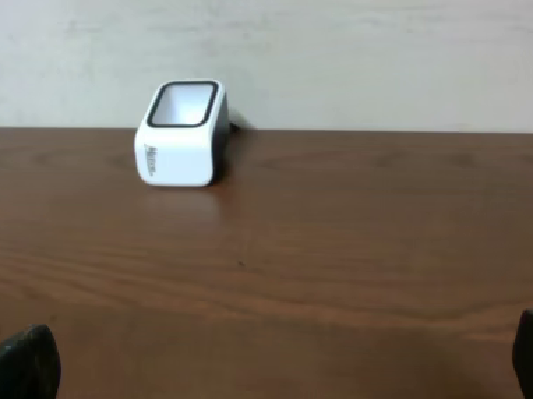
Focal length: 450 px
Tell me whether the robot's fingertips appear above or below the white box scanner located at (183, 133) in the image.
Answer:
In the image, the robot's fingertips are below the white box scanner located at (183, 133).
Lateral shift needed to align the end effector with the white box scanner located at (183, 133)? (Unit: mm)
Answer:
Looks like 100 mm left.
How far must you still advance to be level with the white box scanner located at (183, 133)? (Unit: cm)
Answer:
About 38.3 cm along the axis.
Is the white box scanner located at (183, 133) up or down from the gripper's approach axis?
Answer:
It's down in the gripper's frame.
